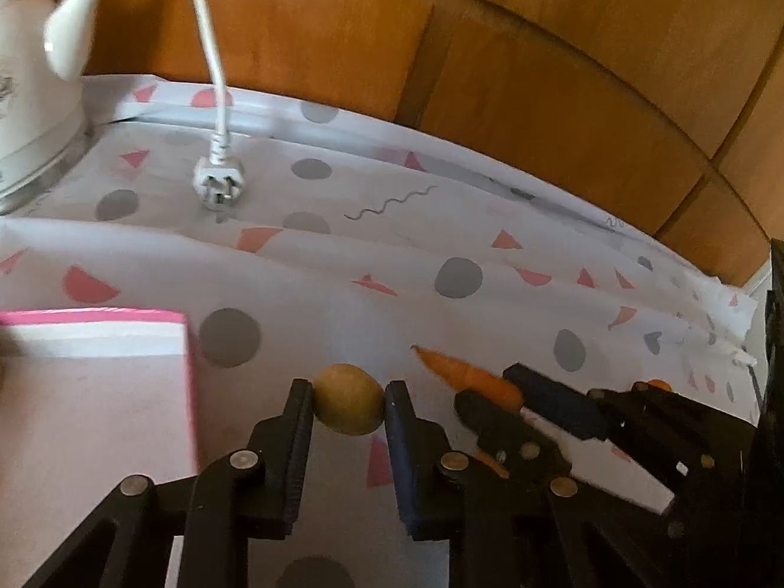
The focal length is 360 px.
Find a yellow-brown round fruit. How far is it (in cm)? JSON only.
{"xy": [349, 405], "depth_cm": 11.5}
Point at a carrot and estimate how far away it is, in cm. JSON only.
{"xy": [460, 373], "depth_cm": 15.4}
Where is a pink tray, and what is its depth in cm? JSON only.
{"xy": [53, 321], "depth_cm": 11.9}
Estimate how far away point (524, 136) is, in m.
0.298
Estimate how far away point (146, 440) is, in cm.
12.4
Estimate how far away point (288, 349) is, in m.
0.168
